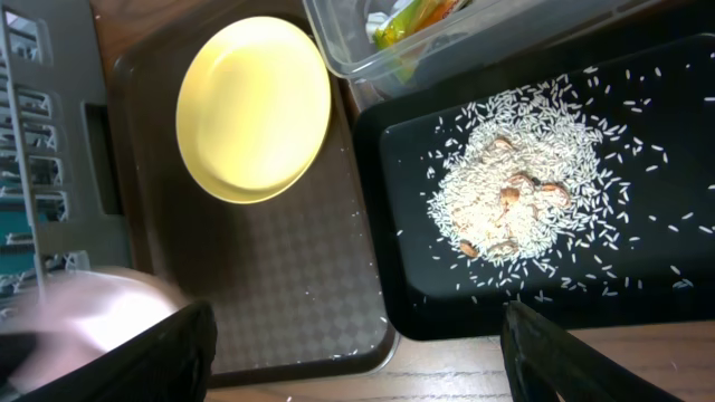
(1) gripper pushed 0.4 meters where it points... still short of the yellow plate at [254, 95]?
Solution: no
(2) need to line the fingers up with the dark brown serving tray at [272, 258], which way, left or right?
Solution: left
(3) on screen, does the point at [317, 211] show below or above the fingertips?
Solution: above
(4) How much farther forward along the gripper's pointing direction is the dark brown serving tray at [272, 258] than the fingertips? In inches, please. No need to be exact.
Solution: approximately 9 inches
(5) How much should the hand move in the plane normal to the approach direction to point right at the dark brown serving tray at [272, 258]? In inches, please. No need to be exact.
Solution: left: 3 inches and down: 5 inches
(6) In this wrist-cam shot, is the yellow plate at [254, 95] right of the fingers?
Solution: no
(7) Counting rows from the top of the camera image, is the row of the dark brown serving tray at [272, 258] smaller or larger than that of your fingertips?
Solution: smaller
